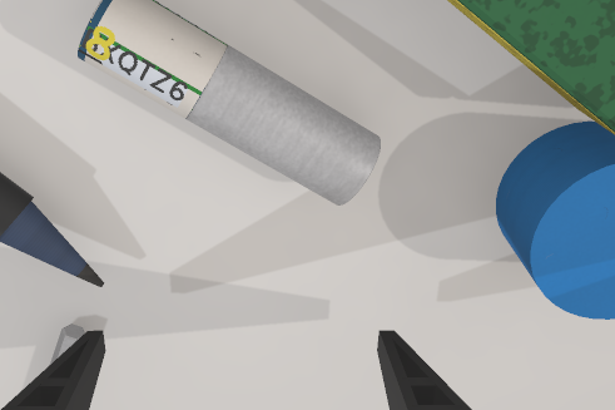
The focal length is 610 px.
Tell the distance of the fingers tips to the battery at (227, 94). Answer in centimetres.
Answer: 6.6 centimetres
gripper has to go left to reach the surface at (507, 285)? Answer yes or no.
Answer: no
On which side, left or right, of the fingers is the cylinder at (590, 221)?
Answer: right
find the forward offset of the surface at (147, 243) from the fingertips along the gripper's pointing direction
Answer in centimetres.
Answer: 1.4 centimetres
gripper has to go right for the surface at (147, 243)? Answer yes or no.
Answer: no
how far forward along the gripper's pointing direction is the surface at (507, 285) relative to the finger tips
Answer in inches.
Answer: 0.4 inches
